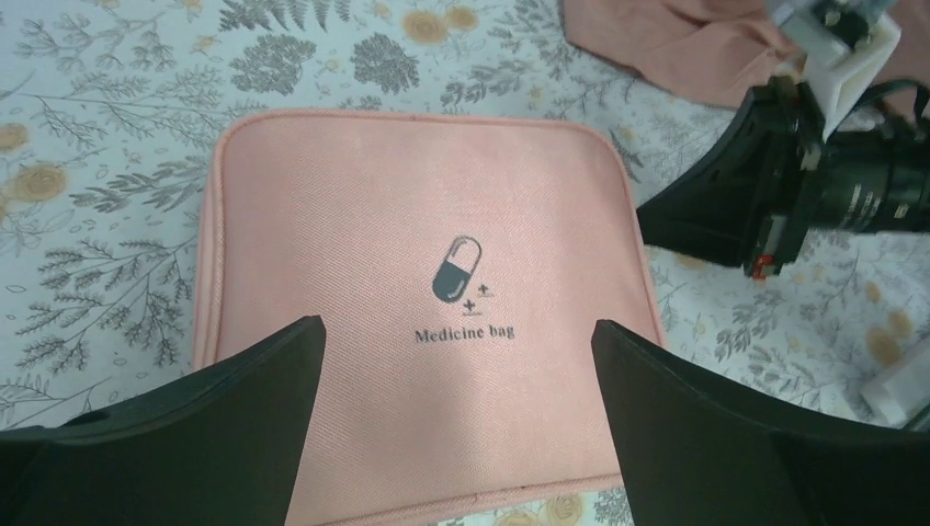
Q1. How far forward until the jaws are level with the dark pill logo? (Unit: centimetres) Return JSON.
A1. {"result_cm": 8.4}

